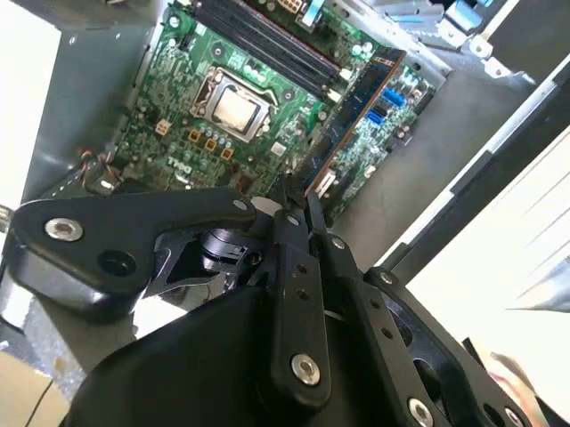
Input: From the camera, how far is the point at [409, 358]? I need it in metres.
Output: 0.076
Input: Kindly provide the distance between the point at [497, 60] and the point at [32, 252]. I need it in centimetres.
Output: 22.9
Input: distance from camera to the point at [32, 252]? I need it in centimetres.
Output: 6.1
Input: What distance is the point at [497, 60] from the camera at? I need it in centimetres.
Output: 19.4
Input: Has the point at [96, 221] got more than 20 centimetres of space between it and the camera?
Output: No
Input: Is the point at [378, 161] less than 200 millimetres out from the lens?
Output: No
